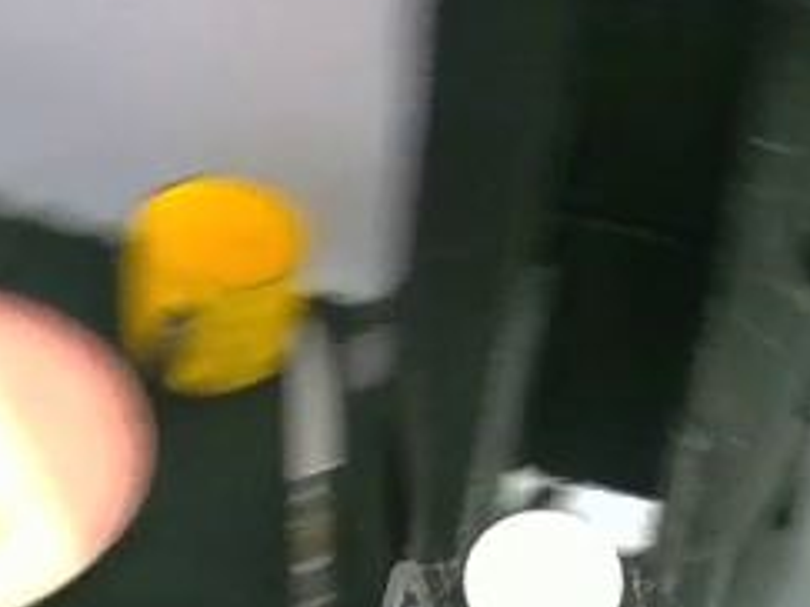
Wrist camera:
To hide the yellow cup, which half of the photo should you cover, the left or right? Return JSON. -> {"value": "left"}
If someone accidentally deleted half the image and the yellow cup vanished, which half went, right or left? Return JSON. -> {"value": "left"}
